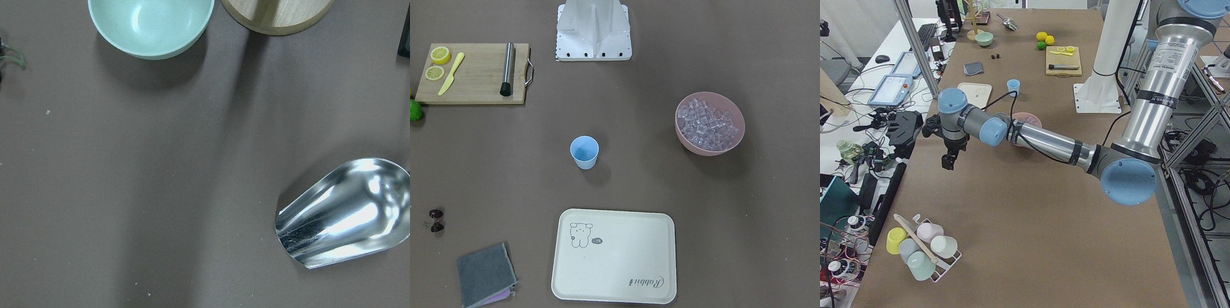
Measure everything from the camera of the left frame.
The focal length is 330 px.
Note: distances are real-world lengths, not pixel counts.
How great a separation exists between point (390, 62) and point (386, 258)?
22.7cm

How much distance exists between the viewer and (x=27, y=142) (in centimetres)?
40.1

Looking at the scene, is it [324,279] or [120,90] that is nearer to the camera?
[324,279]

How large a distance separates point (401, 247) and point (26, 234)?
43.4 cm

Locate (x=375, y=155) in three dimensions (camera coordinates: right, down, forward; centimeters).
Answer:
(19.7, 0.2, 37.8)

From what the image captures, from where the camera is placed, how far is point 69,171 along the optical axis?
395 millimetres

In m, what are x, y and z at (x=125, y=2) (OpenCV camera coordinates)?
(-0.092, -0.176, 0.387)

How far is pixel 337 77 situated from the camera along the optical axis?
0.387 meters

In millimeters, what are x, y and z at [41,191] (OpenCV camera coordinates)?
(-195, 44, 395)

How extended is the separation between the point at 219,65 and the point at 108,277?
28.1cm

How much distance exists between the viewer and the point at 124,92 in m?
0.399

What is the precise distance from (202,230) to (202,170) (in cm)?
7.0

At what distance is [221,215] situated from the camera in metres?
0.382

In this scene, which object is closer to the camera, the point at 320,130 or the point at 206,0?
the point at 206,0

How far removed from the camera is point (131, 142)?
394mm

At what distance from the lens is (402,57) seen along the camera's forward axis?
385 millimetres

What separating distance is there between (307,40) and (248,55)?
7.3cm

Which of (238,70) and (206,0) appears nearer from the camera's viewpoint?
(206,0)

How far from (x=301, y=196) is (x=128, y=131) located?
0.696ft

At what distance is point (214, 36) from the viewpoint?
15.70 inches

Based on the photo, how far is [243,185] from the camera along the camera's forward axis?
1.257 feet
